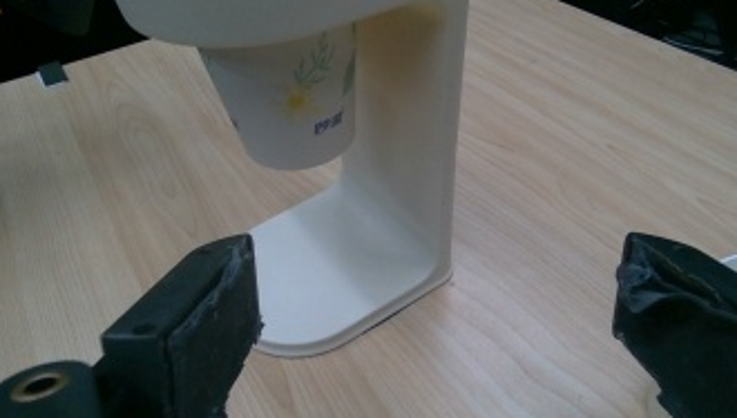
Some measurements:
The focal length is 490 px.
The lowest flowered cup at (291, 101) lies at roughly 18 centimetres from the camera.
The extra depth of the point at (253, 119) over the point at (106, 374) is 13 centimetres.
Depth comparison of the point at (99, 103) and the point at (367, 242): the farther is the point at (99, 103).
